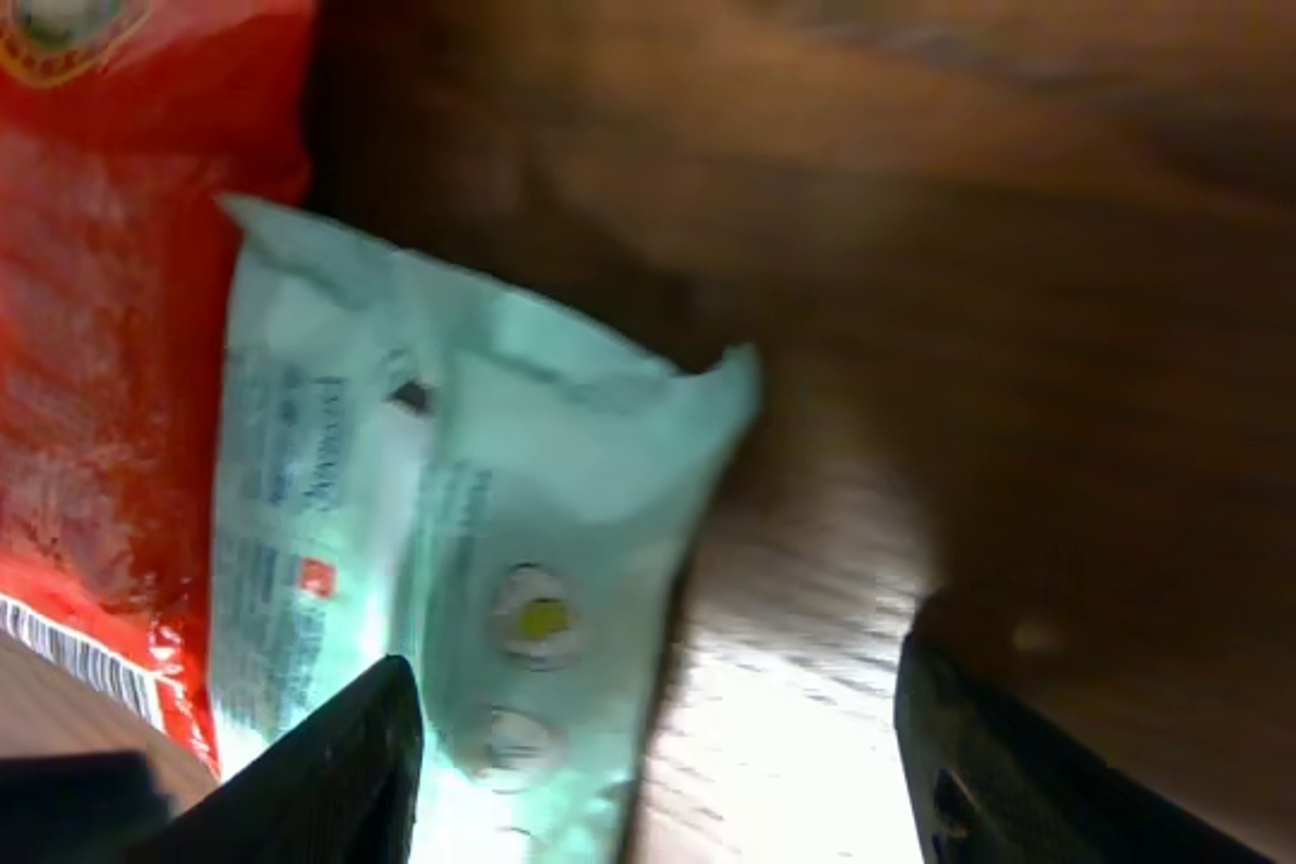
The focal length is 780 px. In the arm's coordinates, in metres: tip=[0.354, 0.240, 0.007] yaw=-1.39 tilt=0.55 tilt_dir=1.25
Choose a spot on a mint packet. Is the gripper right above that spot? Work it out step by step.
Mint packet: pixel (457, 529)
Going straight down, the gripper lands at: (701, 652)
Gap right in the picture ≈ -0.024 m
Gap up in the picture ≈ 0.022 m
Picture right, in the arm's axes = (cos(yaw), sin(yaw)) = (cos(-1.39), sin(-1.39)) = (0.180, -0.984)
Picture up, in the arm's axes = (-sin(yaw), cos(yaw)) = (0.984, 0.180)
Move = gap right * picture right + gap up * picture up = -0.024 * (0.180, -0.984) + 0.022 * (0.984, 0.180) = (0.017, 0.028) m
New position = tip + move = (0.354, 0.240) + (0.017, 0.028) = (0.371, 0.268) m
Distance to move = sqrt(0.017^2 + 0.028^2) = 0.033 m
Lined up (within 0.02 m)? 0.033 >= 0.02, so no
